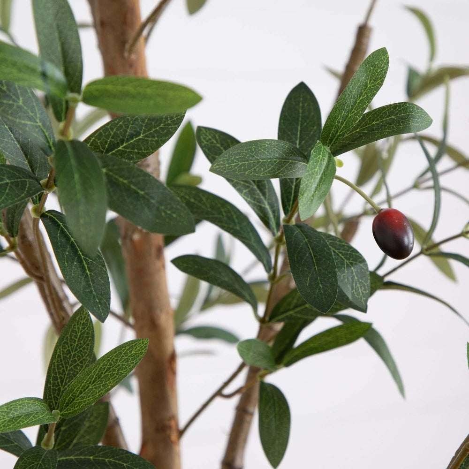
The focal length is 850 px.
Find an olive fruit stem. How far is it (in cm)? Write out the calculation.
Pixel: (359, 192)
Endpoints: (336, 174), (380, 209)
Size in the image = sqrt((380 - 336)**2 + (209 - 174)**2) = 56 px
Actual size ~ 2.5 cm
Depth = focal length * actual size / size in the image = 850 * 2.5 / 56 = 37.9 cm
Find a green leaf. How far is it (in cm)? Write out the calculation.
Pixel: (139, 95)
Endpoints: (83, 92), (200, 99)
Size in the image = sqrt((200 - 83)**2 + (99 - 92)**2) = 117 px
Actual size ~ 4.4 cm
Depth = focal length * actual size / size in the image = 850 * 4.4 / 117 = 32.0 cm
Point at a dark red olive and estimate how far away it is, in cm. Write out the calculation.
Pixel: (393, 233)
Endpoints: (382, 208), (404, 258)
Size in the image = sqrt((404 - 382)**2 + (258 - 208)**2) = 55 px
Actual size ~ 2.4 cm
Depth = focal length * actual size / size in the image = 850 * 2.4 / 55 = 37.1 cm
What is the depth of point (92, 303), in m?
0.369
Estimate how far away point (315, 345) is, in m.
0.474
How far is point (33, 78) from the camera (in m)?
0.314
